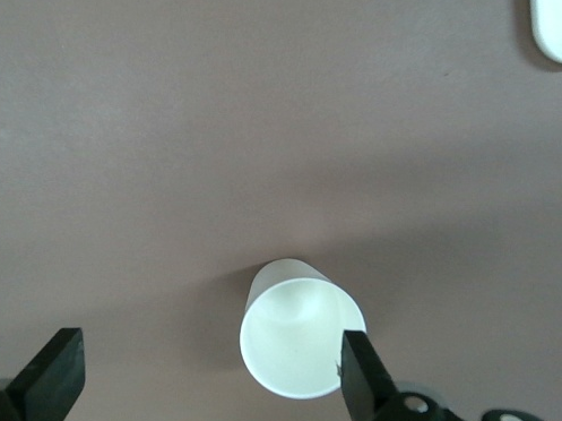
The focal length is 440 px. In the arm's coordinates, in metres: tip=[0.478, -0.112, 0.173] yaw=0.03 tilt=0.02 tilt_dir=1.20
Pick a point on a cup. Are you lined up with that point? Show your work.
Cup: pixel (297, 316)
Going straight down, the gripper lands at: (225, 252)
Error right in the image ≈ 0.056 m
Error up in the image ≈ -0.053 m
Image right, in the arm's axes = (cos(yaw), sin(yaw)) = (cos(0.03), sin(0.03)) = (1.000, 0.030)
Image up, in the arm's axes = (-sin(yaw), cos(yaw)) = (-0.030, 1.000)
Move = error right · image right + error up · image up = 0.056 · (1.000, 0.030) + (-0.053) · (-0.030, 1.000) = (0.058, -0.051) m
Goal = tip + move = (0.478, -0.112) + (0.058, -0.051) = (0.536, -0.163) m
Distance to move = √(0.058² + (-0.051)²) = 0.077 m
Lined up (within 0.02 m)? 0.077 ≥ 0.02, so no
